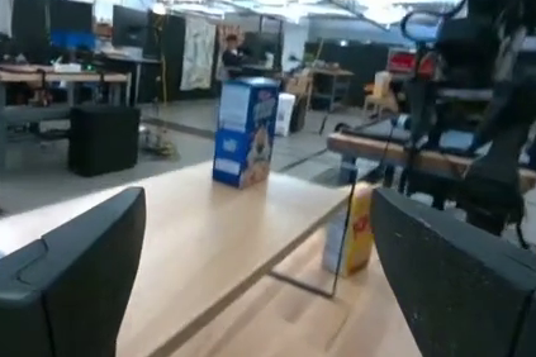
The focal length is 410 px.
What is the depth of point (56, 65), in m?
3.644
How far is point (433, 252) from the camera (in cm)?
7.9
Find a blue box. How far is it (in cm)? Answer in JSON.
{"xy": [250, 96], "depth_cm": 45.5}
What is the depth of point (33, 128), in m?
3.885
